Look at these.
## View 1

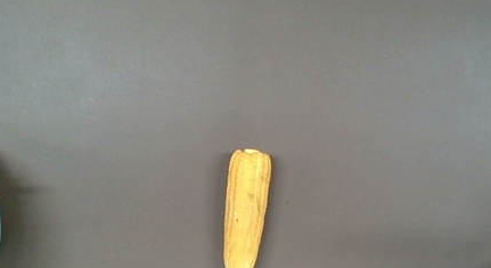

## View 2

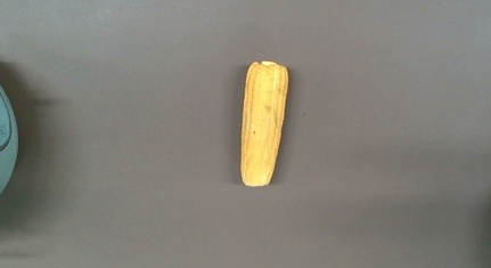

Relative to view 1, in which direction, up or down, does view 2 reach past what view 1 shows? Down.
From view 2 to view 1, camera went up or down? Up.
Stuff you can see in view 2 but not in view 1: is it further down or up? Down.
